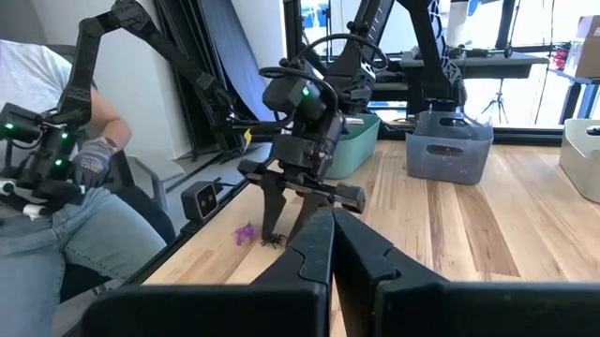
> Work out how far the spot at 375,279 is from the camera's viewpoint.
Approx. 6.0 centimetres.
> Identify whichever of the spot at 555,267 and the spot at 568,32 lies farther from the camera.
The spot at 568,32.
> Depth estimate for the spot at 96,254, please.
Approx. 68.5 centimetres.
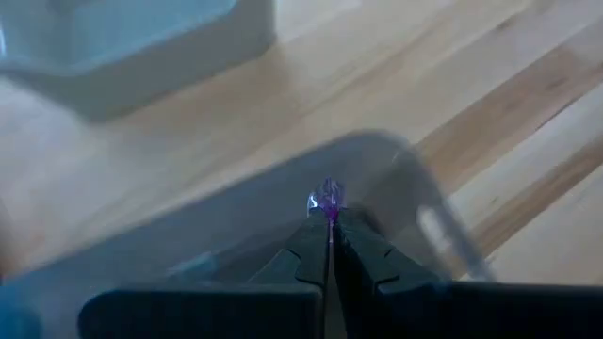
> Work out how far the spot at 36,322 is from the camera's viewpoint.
Approx. 18.8 centimetres.
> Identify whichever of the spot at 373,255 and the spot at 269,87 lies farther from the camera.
The spot at 269,87.
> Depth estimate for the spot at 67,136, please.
Approx. 23.0 centimetres.
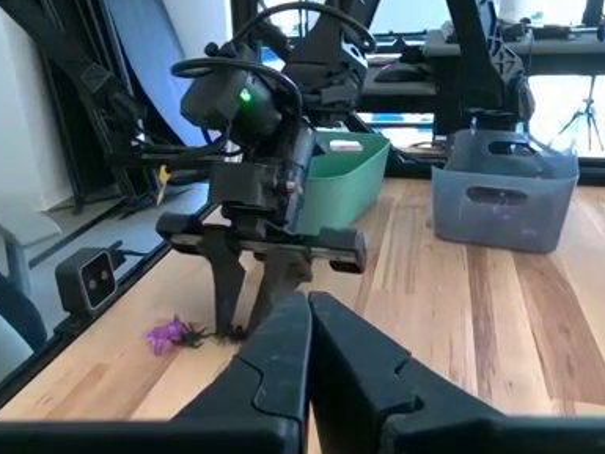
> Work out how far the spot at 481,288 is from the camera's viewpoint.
Approx. 48.0 centimetres.
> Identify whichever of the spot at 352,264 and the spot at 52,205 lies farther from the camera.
The spot at 52,205.
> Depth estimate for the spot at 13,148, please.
Approx. 278.2 centimetres.
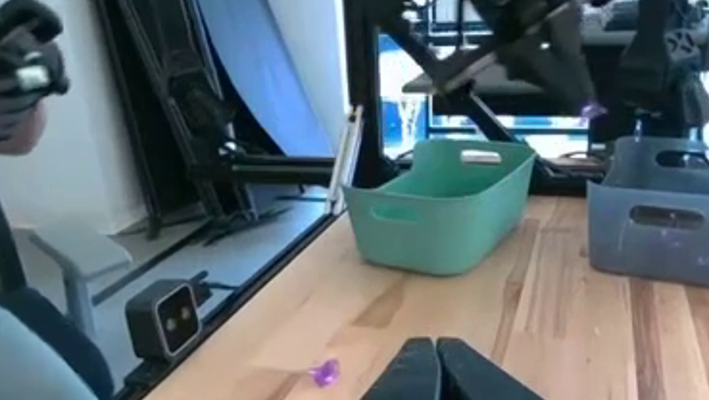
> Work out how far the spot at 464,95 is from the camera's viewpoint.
Approx. 56.1 centimetres.
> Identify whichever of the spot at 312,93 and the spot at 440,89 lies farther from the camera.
The spot at 312,93.
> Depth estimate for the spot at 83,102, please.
Approx. 290.8 centimetres.
